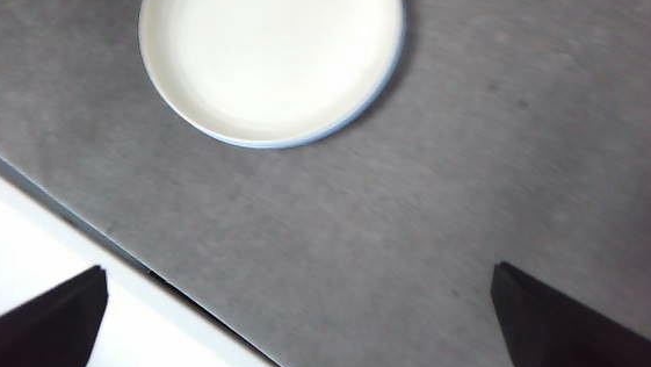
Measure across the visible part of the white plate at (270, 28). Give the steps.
Actual span ≈ 21.3 cm
Opposite edges: (139, 23), (403, 23)
Span in the image = 403 − 139 = 264 px
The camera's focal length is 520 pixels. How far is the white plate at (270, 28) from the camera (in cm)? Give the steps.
Distance = focal length × actual span ÷ span in the image = 520 × 21.3 ÷ 264 = 42.0 cm
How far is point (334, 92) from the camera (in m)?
0.404
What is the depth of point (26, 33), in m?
0.479
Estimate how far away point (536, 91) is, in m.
0.386
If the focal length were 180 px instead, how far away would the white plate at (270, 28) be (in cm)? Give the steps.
Distance = focal length × actual span ÷ span in the image = 180 × 21.3 ÷ 264 = 14.5 cm
